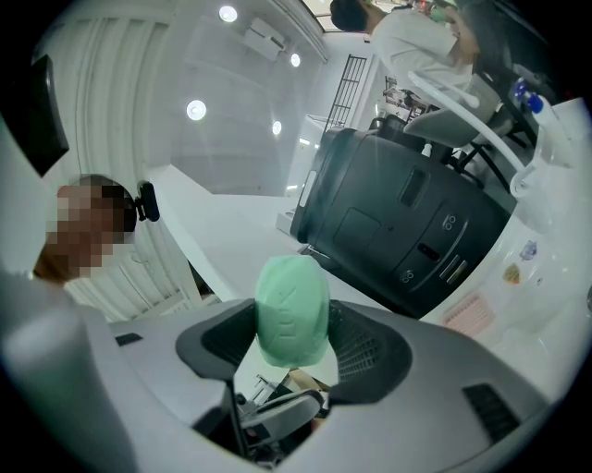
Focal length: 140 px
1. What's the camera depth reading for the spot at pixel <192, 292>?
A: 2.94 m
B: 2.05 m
B
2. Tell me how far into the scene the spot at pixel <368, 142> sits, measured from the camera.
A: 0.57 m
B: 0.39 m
B
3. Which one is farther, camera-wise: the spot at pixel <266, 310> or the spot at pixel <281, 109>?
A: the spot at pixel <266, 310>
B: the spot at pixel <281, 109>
B
